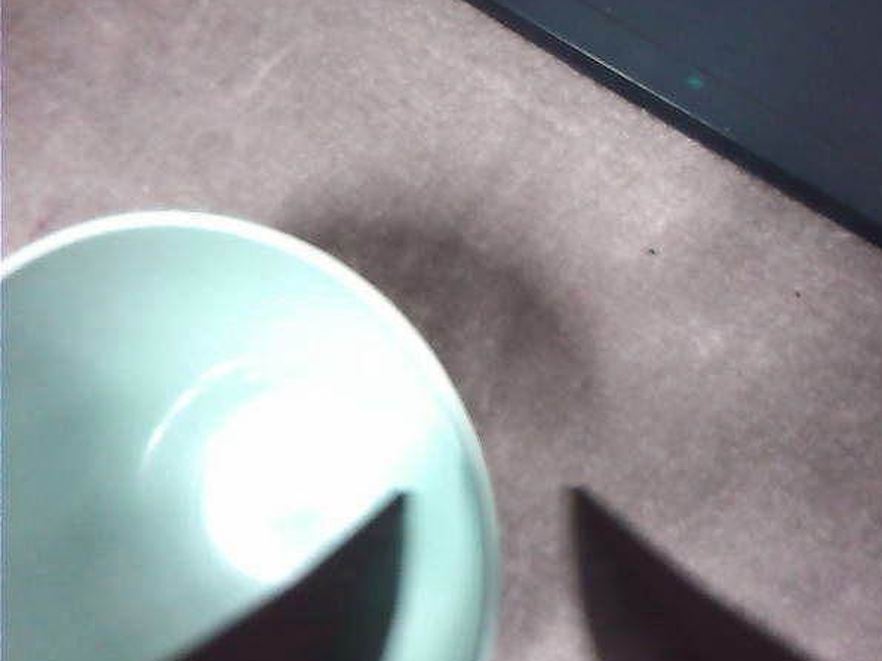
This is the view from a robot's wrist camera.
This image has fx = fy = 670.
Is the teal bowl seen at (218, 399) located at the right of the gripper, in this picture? No.
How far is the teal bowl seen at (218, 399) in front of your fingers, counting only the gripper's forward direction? 3.7 centimeters.
